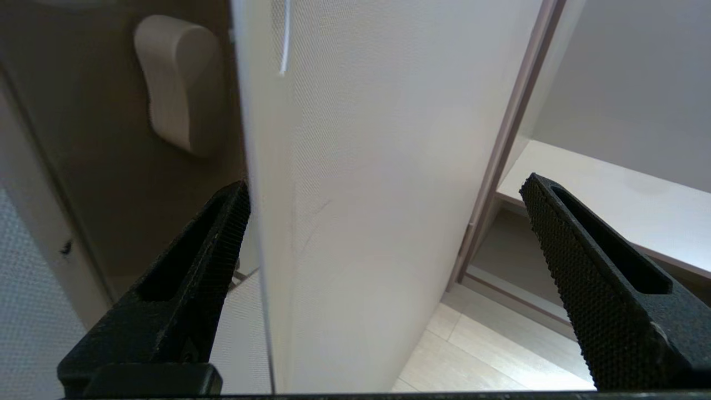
the surface at [652, 328] camera distance (centimetres)	7
the surface at [326, 108] camera distance (centimetres)	22
the surface at [346, 55] camera distance (centimetres)	22
the surface at [167, 159] camera distance (centimetres)	12
the surface at [202, 283] camera distance (centimetres)	8
the surface at [595, 316] camera distance (centimetres)	8
camera-to-surface at [145, 213] distance (centimetres)	12
